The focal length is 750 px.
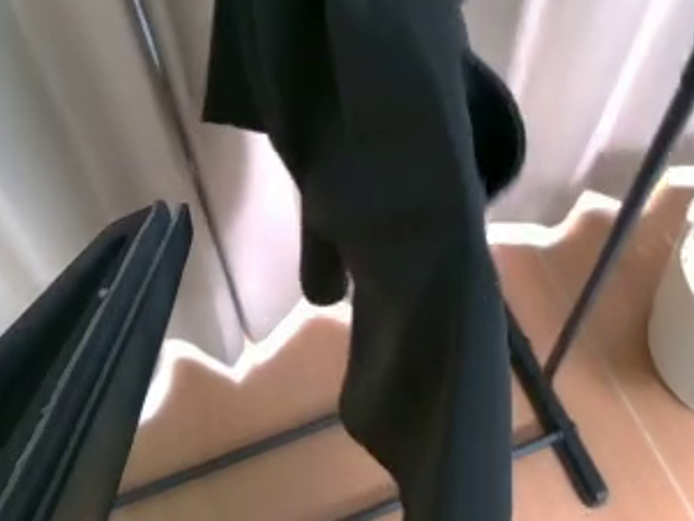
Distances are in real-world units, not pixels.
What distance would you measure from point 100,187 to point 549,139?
699 millimetres

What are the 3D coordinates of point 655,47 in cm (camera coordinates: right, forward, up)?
(47.4, 111.2, 32.6)

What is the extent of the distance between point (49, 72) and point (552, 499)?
3.181ft

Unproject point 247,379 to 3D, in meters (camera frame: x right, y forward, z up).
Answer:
(-0.172, 1.364, -0.212)

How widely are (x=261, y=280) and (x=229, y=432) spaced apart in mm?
277

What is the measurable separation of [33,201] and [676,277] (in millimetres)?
918

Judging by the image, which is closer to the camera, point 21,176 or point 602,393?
point 21,176

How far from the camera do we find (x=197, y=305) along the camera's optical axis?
120.0cm

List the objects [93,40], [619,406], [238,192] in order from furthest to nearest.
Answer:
[619,406], [238,192], [93,40]

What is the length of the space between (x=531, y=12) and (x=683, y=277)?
1.539ft

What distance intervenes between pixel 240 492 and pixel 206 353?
0.243 meters

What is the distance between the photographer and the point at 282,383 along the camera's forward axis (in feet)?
4.449

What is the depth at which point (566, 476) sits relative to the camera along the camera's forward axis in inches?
48.78

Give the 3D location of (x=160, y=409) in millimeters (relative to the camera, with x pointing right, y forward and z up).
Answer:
(-318, 1332, -257)

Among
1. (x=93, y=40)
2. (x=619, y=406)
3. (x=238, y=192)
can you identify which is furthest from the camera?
(x=619, y=406)

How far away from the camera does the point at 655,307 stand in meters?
1.302

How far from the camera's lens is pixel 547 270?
1.474 meters

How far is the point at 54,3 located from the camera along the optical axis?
74.1 cm

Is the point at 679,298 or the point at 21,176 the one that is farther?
the point at 679,298

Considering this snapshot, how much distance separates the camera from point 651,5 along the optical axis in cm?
102.1

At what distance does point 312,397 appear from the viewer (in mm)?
1339

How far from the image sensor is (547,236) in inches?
58.85
